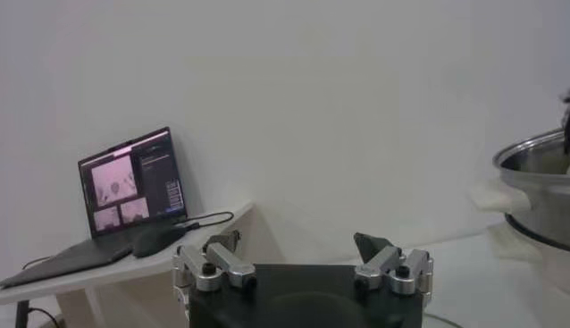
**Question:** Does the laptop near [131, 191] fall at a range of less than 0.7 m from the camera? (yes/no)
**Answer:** no

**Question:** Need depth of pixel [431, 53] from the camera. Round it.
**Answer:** 0.63 m

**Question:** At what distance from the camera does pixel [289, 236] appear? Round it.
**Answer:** 0.77 m

